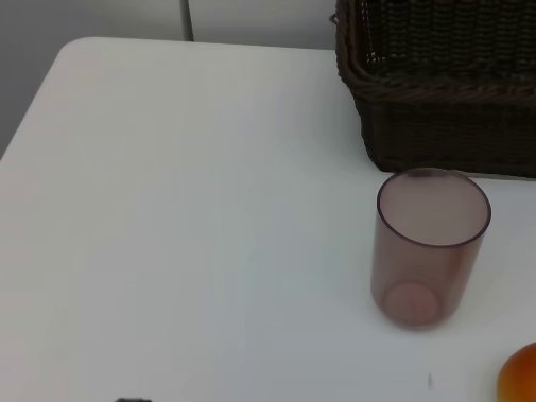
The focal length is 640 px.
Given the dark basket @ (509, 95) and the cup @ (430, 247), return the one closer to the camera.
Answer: the cup
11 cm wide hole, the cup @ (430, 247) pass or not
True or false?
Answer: true
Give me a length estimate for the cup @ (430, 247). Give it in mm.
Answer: 110 mm
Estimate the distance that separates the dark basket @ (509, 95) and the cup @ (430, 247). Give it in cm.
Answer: 15.4 cm
